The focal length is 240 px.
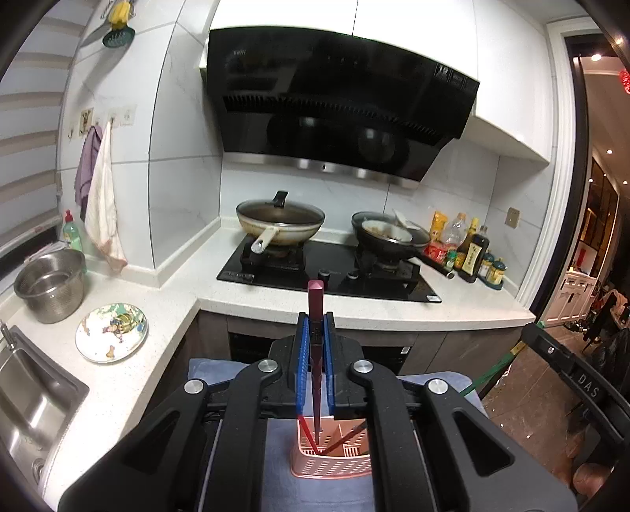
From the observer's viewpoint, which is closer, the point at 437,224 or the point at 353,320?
the point at 353,320

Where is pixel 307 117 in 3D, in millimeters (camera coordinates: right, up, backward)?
(-30, 517, -800)

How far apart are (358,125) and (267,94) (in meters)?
0.366

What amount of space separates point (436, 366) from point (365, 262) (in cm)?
50.5

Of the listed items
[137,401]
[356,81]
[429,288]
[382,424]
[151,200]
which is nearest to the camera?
[382,424]

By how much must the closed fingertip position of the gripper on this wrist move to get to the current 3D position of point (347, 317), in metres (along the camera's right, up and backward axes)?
(0.087, -0.133, -0.511)

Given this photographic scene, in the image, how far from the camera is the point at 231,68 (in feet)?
1.827

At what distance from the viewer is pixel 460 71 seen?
501mm

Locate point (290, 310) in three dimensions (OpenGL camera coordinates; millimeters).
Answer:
(-66, -147, -633)

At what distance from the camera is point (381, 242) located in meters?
0.811

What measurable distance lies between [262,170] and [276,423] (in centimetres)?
98.9

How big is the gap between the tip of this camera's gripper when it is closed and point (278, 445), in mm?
374

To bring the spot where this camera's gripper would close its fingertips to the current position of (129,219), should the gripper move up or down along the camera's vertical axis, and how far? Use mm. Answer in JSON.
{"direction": "up", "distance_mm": 135}

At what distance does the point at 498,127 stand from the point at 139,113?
1131mm

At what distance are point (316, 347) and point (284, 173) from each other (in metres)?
1.035

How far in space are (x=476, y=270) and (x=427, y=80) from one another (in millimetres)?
826

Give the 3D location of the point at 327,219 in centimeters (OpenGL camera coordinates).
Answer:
(5.9, 17.2, -114.6)

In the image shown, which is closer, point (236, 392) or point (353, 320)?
point (236, 392)

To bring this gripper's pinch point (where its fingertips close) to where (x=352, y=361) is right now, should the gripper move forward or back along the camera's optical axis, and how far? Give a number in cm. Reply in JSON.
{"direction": "back", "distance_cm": 4.5}

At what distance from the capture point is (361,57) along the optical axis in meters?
0.528

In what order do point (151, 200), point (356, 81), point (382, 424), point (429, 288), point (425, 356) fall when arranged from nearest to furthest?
point (382, 424)
point (151, 200)
point (356, 81)
point (425, 356)
point (429, 288)

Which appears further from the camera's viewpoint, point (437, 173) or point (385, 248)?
point (437, 173)

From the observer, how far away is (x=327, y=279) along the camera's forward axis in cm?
76.9

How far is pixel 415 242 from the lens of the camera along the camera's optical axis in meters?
0.842

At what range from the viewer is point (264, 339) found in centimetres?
68.6

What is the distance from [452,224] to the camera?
1127mm

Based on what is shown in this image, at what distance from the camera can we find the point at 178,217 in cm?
69.6
